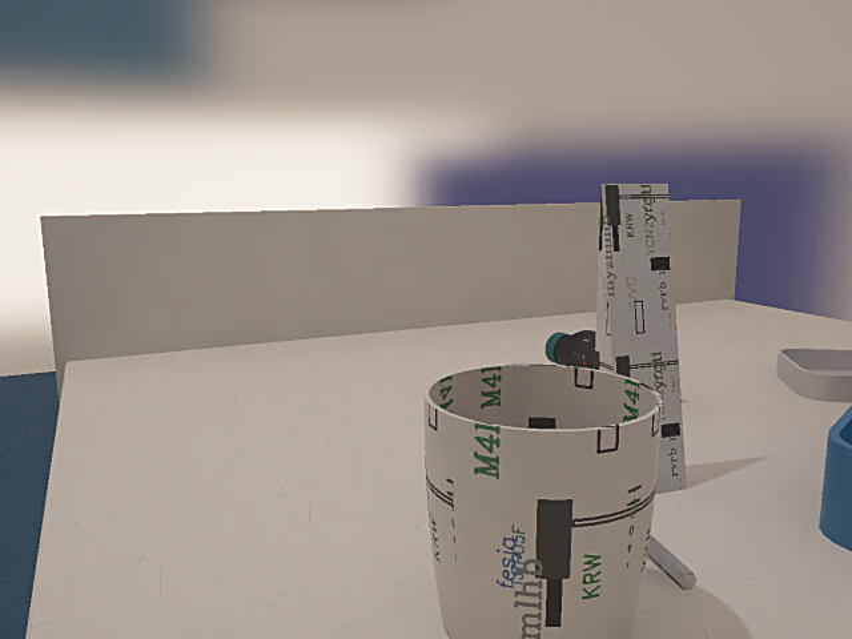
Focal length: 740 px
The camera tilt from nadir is 79°.
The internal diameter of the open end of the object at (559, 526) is 88 millimetres.
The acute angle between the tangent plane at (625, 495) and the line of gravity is 2°.
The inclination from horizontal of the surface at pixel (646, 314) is 80°.
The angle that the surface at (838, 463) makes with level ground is 90°.
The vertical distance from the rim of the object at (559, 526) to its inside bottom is 89 millimetres.
